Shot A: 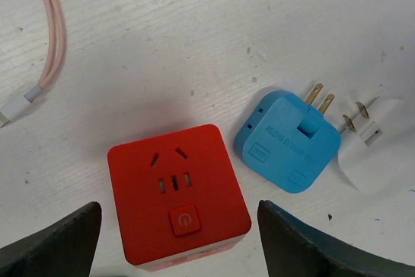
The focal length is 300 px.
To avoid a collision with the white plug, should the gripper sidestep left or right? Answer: left
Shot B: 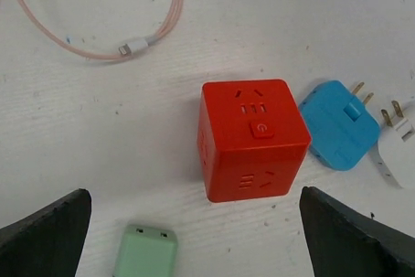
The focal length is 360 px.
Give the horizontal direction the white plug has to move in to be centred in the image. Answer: left
